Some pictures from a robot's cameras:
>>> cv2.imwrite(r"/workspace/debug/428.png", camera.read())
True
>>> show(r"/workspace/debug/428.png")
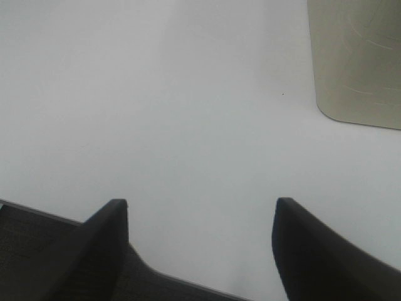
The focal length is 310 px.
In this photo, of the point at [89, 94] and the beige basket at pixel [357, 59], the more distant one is the point at [89, 94].
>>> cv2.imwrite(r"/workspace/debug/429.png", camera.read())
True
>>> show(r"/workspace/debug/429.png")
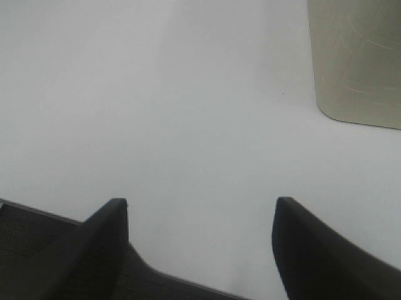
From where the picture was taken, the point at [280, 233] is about 11.1 centimetres away.
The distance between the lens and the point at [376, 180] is 37.6 centimetres.
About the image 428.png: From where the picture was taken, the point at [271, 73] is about 46.9 centimetres away.
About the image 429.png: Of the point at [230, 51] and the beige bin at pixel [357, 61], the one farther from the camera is the point at [230, 51].
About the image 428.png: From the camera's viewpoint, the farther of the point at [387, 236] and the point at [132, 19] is the point at [132, 19].
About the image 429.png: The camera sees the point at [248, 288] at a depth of 30.4 centimetres.
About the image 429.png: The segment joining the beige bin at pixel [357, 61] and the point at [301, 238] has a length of 31.2 centimetres.
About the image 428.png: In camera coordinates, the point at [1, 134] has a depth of 39.0 centimetres.
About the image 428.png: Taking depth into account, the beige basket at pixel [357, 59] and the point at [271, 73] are 14.1 centimetres apart.
